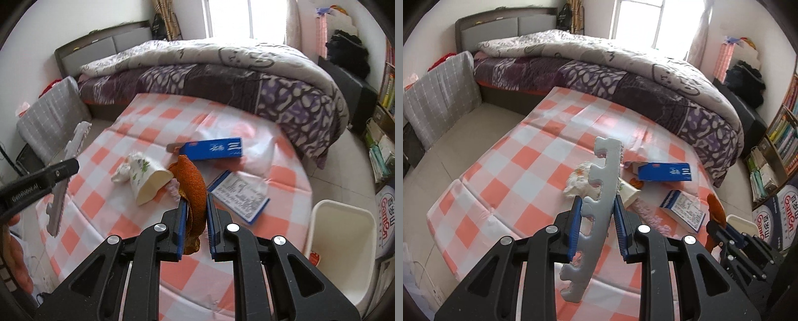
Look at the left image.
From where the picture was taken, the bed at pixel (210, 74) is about forty-six centimetres away.
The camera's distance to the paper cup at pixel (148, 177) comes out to twenty-four centimetres.
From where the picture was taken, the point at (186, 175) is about eleven centimetres away.
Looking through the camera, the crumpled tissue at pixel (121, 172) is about twenty-nine centimetres away.
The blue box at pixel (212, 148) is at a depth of twenty-seven centimetres.
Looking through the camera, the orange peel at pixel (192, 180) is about eleven centimetres away.
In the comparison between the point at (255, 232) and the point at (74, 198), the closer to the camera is the point at (255, 232).
